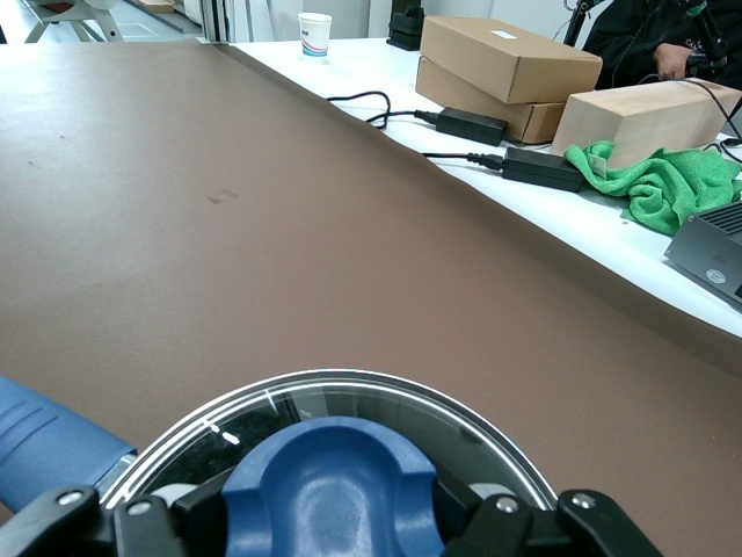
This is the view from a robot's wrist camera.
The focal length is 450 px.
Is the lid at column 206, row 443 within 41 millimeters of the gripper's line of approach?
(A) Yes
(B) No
(B) No

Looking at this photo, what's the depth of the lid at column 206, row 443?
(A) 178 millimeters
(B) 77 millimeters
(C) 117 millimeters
(A) 178 millimeters

